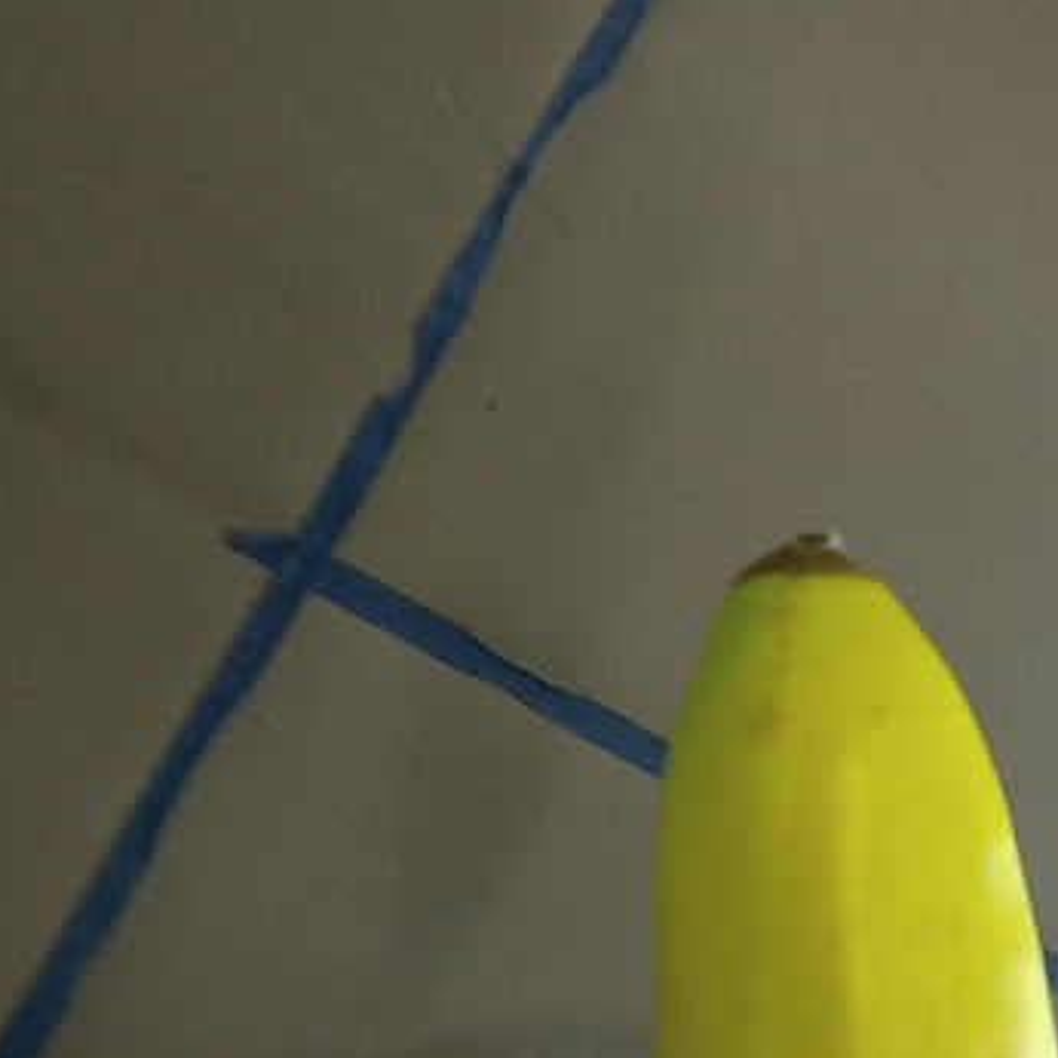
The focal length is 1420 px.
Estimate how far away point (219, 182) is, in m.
0.339
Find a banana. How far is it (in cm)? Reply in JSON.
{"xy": [857, 1041], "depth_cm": 13.0}
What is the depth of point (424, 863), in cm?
35.5
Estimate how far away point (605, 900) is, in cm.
37.1
